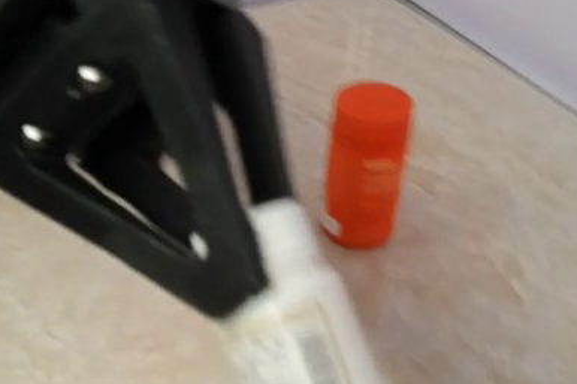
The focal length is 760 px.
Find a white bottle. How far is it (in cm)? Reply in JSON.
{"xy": [308, 380], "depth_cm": 16.1}
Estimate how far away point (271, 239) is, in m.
0.172
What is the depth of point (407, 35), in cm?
80.6
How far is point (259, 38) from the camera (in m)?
0.224
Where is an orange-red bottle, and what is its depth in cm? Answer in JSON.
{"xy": [374, 111], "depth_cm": 47.5}
